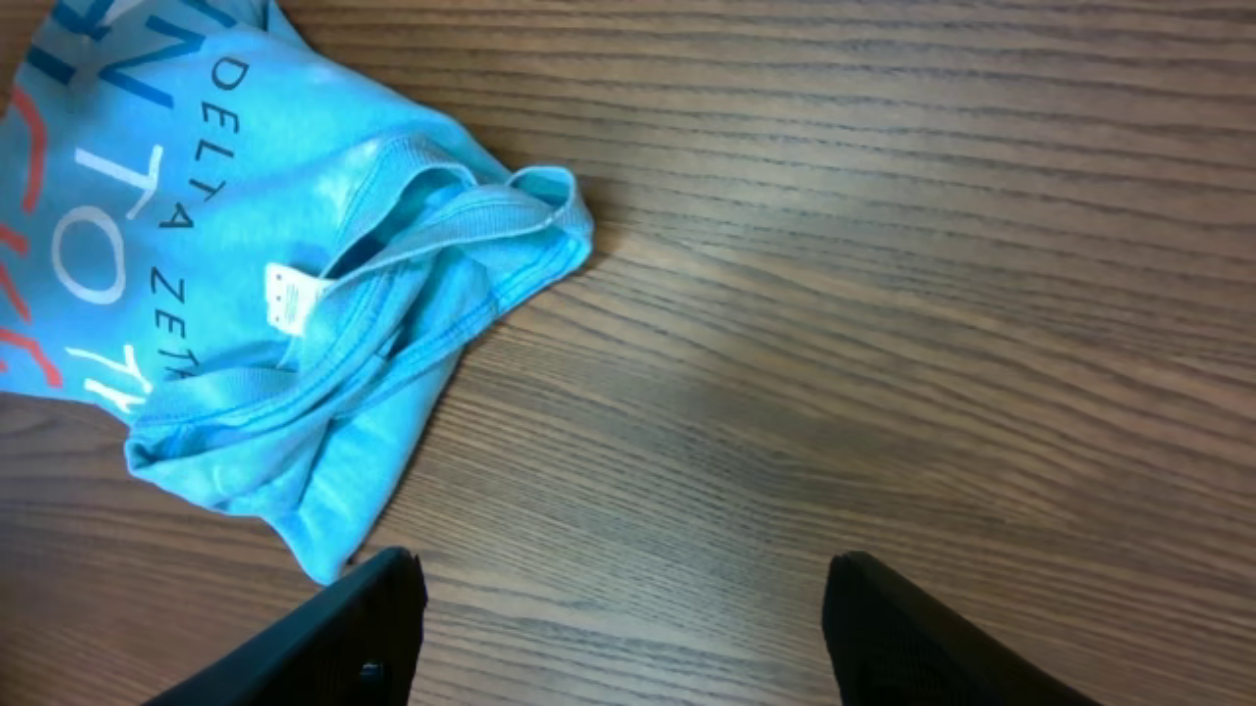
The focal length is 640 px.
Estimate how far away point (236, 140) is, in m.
0.241
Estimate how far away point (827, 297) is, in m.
0.246
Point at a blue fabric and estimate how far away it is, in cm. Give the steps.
Pixel: (210, 157)
Edge pixels: (127, 461), (353, 75)
Span in pixels = sqrt((353 - 127)^2 + (461 - 75)^2) = 447 px
Physical span ≈ 18.3 cm
Depth = focal length * physical span / span in pixels = 640 * 18.3 / 447 = 26.2 cm
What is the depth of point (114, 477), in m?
0.333
